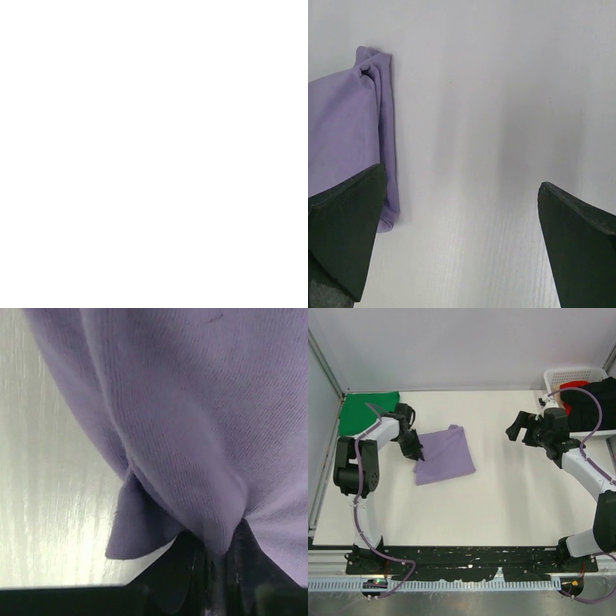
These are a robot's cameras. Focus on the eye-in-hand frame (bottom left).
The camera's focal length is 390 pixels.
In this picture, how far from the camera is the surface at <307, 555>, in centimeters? ~17.7 cm
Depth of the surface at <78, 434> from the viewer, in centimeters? ~12.5 cm
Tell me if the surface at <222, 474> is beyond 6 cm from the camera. yes
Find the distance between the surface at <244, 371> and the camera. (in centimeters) ~11.7 cm
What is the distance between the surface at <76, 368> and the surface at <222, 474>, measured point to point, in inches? ~2.3 in
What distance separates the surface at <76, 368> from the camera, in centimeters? ~11.1 cm
